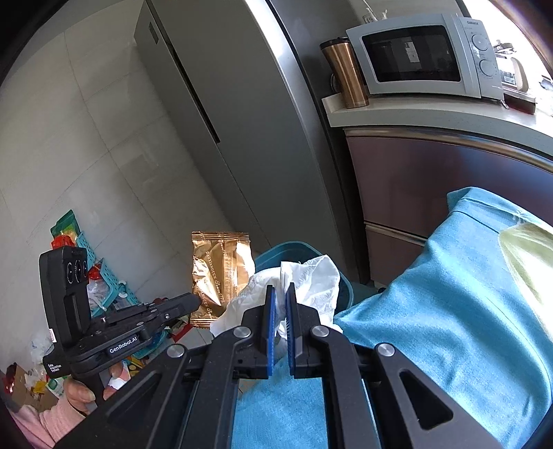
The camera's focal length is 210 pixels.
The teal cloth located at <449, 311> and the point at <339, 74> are 56.5 centimeters apart.
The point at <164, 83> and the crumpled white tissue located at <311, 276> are 117.9 centimeters apart.
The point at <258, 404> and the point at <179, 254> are 132.2 centimeters apart.
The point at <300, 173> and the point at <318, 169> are 7.5 centimeters apart.
